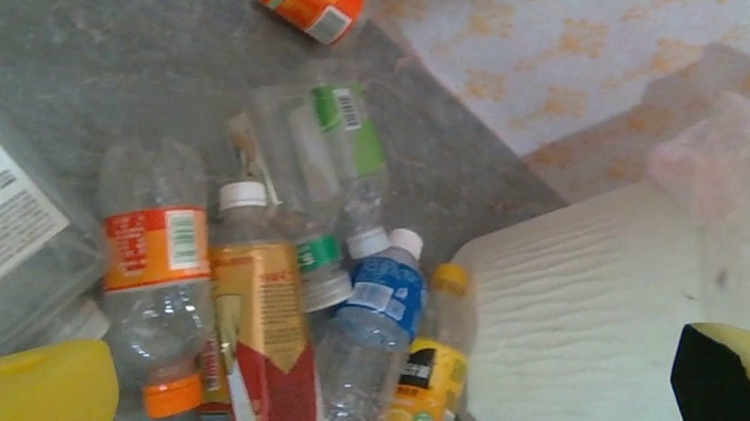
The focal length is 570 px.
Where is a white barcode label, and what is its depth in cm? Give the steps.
Pixel: (181, 222)
Edges: (180, 211), (185, 268)
Apparent span = √((185 − 180)² + (268 − 211)²) = 57 px
True span ≈ 3.2 cm
Distance = focal length × true span ÷ apparent span = 570 × 3.2 ÷ 57 = 32.0 cm
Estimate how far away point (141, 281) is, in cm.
30.8
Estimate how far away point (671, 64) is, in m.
0.580
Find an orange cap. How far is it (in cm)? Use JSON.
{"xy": [175, 397], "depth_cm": 30.9}
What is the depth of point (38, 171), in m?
0.285
